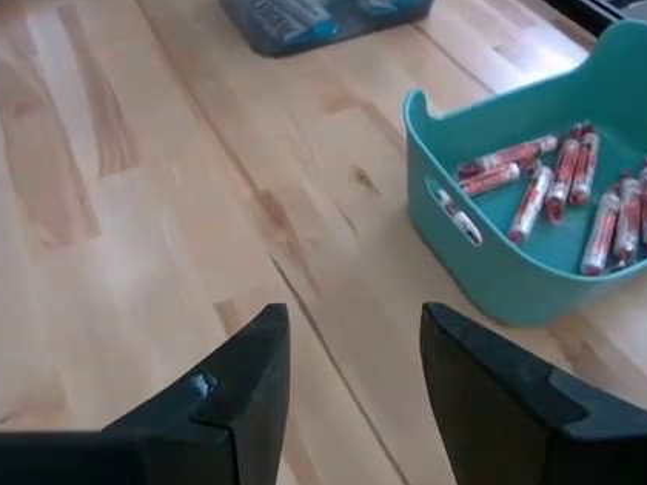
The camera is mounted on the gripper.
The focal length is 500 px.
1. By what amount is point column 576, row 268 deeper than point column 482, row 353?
Around 221 millimetres, I think.
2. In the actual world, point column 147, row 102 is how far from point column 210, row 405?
Around 372 millimetres.
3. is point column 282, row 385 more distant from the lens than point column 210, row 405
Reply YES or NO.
YES
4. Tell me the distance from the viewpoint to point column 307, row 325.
Maybe 283 millimetres.
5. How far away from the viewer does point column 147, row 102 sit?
390 millimetres or so.
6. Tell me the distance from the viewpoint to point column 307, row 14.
Depth: 414 millimetres.
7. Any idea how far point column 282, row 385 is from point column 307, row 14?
Looks like 388 millimetres.
